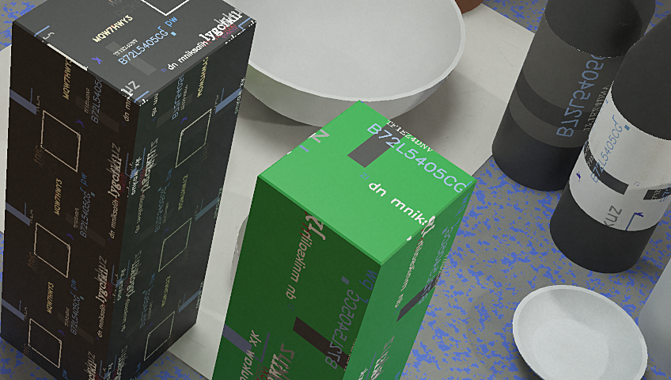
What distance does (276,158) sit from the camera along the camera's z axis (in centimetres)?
85.9

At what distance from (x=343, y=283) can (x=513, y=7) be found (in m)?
0.488

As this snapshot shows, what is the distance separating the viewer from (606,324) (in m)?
0.809

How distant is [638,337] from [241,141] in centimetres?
26.8

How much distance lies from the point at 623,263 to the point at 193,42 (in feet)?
1.201

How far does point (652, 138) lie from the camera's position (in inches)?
30.24

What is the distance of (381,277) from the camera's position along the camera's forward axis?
1.870 feet

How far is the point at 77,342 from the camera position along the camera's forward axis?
68.2 cm

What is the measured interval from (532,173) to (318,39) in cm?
17.5

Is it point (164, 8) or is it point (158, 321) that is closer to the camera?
point (164, 8)

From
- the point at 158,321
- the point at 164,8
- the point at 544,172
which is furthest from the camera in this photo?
the point at 544,172

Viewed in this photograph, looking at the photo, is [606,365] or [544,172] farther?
[544,172]

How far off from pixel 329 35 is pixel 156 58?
0.377 metres

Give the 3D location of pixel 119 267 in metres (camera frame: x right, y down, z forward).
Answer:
(-0.098, 0.035, 0.626)

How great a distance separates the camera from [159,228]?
0.641 m

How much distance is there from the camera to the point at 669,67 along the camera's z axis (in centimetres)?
74.4

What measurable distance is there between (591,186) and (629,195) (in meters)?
0.024

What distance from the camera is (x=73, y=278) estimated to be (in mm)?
653

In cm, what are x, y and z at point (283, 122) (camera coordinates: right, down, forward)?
(-3.3, -4.3, 88.3)

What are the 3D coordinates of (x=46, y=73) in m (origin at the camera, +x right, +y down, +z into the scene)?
(-0.121, -0.049, 0.579)

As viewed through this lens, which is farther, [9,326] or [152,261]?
[9,326]

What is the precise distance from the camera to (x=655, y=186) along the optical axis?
2.605 feet

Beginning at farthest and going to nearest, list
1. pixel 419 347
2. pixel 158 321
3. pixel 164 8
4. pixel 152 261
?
pixel 419 347, pixel 158 321, pixel 152 261, pixel 164 8
